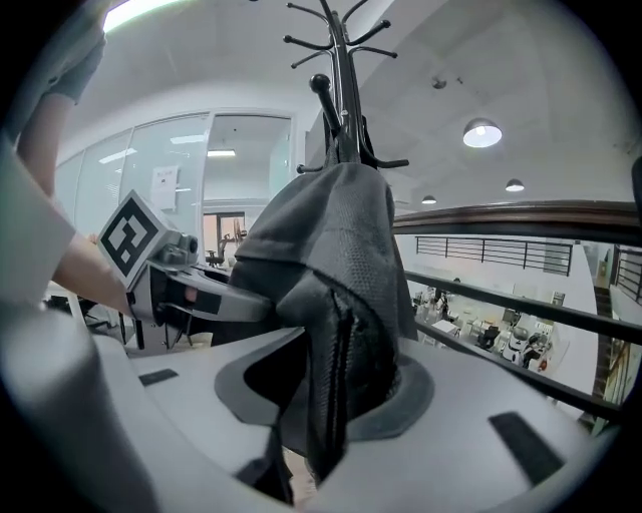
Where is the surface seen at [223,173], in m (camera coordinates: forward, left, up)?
(3.223, 2.638, 2.095)

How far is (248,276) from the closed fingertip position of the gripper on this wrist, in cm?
7.8

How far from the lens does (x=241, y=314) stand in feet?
0.377

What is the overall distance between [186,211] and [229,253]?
3.006 m

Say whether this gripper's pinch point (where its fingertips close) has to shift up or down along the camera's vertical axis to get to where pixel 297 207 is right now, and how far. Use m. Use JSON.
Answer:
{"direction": "up", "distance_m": 0.094}

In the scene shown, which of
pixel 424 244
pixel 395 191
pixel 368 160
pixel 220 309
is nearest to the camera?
pixel 220 309

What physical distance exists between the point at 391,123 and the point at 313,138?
2003 mm

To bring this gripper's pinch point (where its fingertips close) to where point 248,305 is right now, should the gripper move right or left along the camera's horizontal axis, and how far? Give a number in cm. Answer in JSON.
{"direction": "left", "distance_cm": 5.8}

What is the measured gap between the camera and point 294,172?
4.708ft

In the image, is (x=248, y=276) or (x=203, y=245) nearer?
(x=248, y=276)

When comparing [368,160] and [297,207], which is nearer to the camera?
[297,207]

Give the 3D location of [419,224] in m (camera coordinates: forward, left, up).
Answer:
(0.470, -0.328, 0.103)

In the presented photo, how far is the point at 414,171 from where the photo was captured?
3.678m

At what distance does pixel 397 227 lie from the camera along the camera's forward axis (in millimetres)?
573

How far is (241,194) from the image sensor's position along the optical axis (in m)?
3.535

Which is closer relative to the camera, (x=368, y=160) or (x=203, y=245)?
(x=368, y=160)

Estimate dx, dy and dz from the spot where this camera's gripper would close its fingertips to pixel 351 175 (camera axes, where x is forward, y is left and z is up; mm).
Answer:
(14, -30, 120)

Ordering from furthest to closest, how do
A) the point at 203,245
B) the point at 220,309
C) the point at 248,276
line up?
the point at 203,245, the point at 248,276, the point at 220,309

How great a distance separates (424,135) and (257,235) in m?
3.992

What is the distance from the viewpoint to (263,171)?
3.529 metres

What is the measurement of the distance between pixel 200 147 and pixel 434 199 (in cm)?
557.6

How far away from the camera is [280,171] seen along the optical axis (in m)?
1.714

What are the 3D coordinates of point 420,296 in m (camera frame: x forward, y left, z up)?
(4.617, -3.294, -1.434)

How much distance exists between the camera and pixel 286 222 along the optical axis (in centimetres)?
12.9

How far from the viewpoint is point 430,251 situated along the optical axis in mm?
4932

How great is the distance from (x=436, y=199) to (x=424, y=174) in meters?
0.898

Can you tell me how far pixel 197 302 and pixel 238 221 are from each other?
4.467 metres
